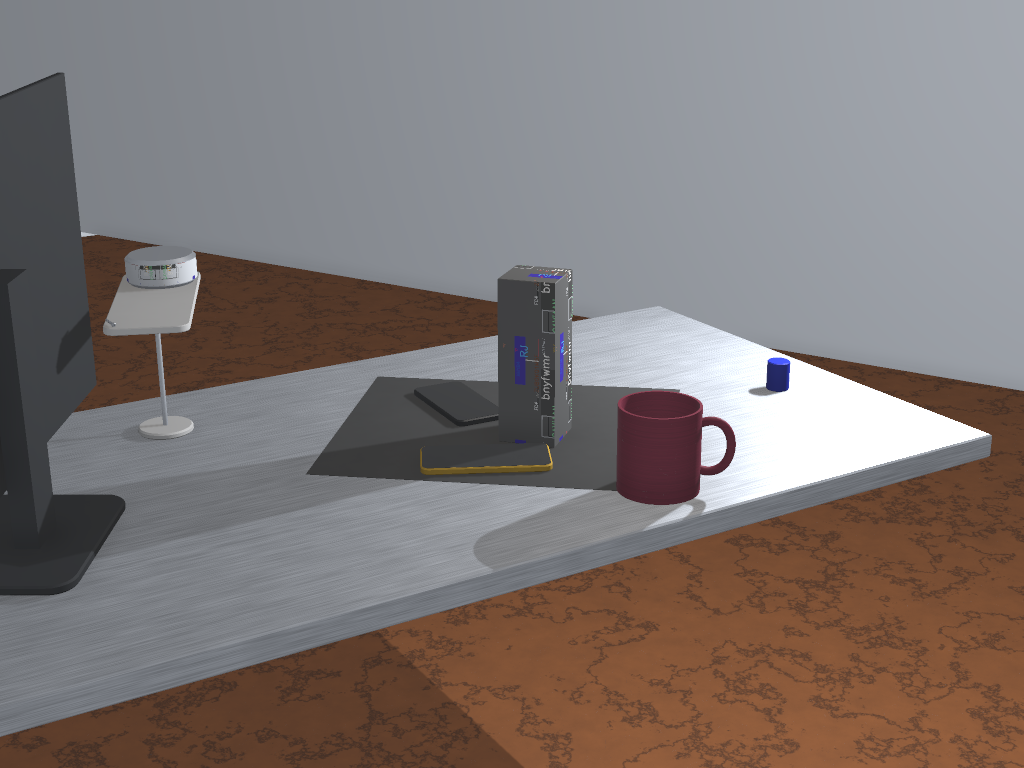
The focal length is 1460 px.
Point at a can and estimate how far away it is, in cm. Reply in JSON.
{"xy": [161, 267], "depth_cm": 174.9}
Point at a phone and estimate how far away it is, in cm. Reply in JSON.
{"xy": [458, 403], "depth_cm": 184.1}
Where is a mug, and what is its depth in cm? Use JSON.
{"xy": [664, 447], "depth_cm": 153.7}
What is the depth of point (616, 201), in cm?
470.6
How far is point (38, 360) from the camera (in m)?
1.520
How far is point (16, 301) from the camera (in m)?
1.378
